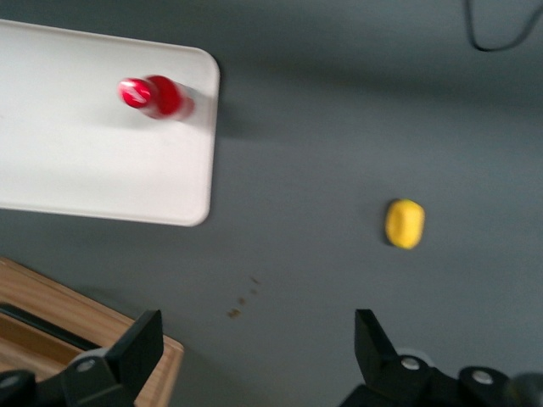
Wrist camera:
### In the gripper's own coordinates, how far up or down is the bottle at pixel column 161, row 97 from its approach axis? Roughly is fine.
It's 14 centimetres up in the gripper's frame.

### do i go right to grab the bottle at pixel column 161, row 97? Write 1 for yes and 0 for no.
0

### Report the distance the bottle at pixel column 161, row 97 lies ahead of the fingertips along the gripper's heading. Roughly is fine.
21 centimetres or so.

